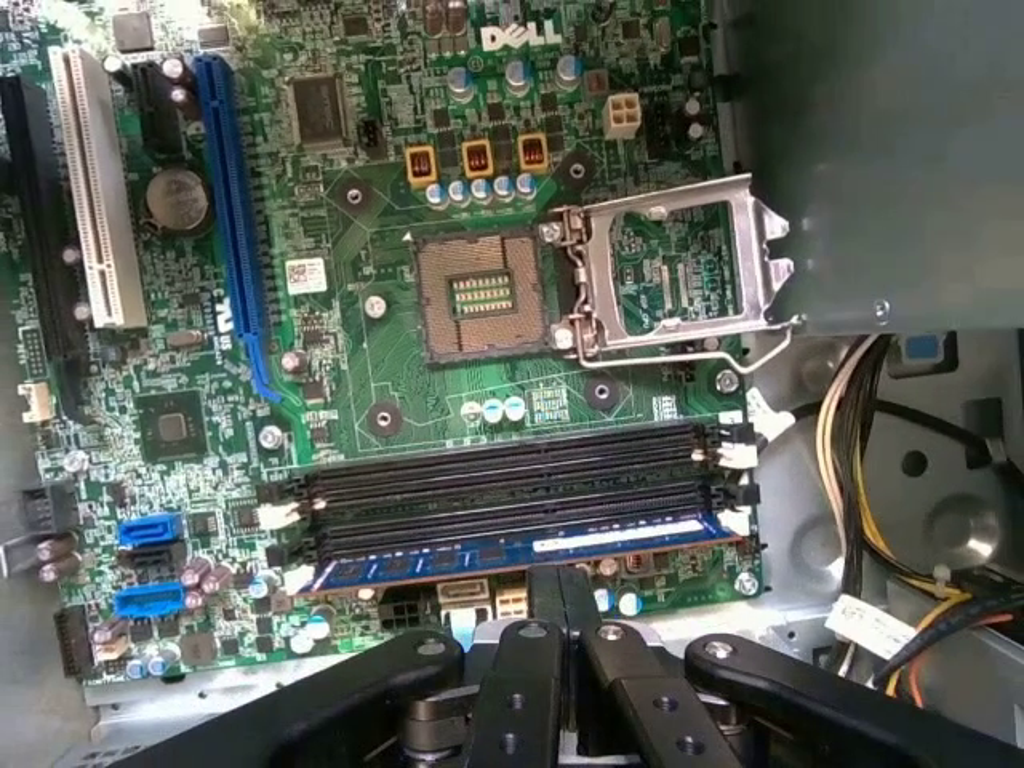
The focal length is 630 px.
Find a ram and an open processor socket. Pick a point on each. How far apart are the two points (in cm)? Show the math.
Ram: at (514, 552), depth ≈ 20.3 cm
Open processor socket: at (480, 304), depth ≈ 21.4 cm
Gap across the image ≈ 8.2 cm
Depth gap = 21.4 - 20.3 = 1.1 cm
Distance = sqrt(gap across the image^2 + depth gap^2) = sqrt(8.2^2 + 1.1^2) = 8.3 cm
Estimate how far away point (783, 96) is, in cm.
18.6
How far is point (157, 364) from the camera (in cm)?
21.4
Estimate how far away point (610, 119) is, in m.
0.201
